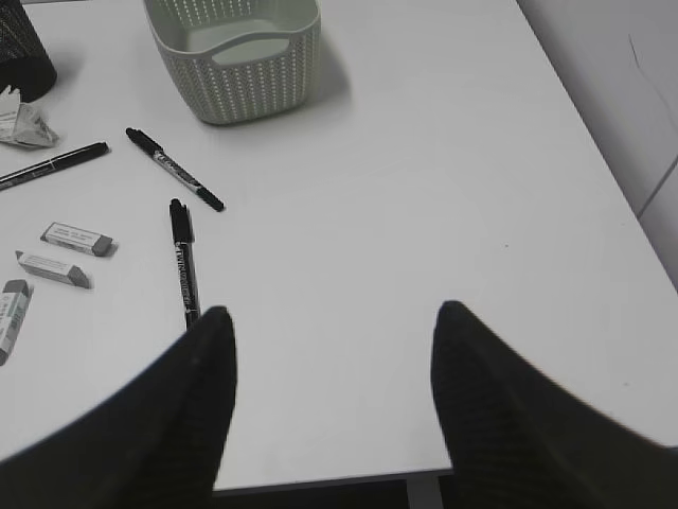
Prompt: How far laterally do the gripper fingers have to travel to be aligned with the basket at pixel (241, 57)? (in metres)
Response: 0.082m to the left, more or less.

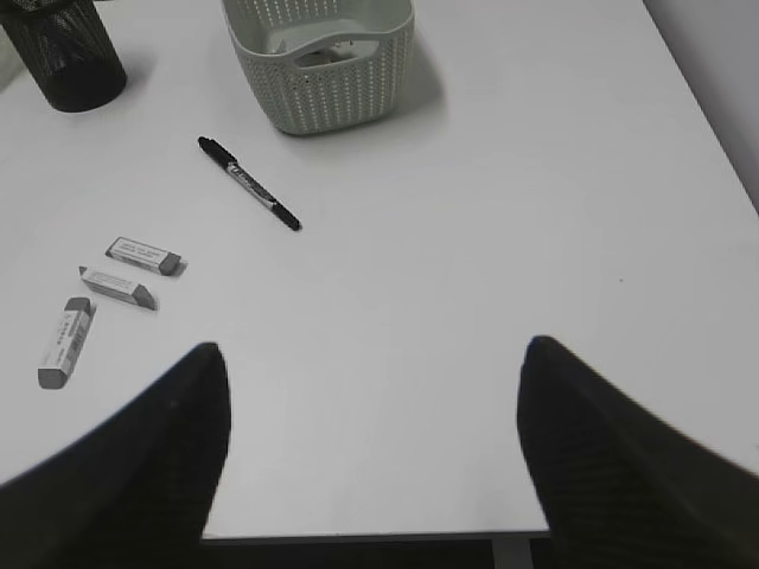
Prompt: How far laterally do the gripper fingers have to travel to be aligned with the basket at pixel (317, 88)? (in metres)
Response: 0.041m to the left, more or less.

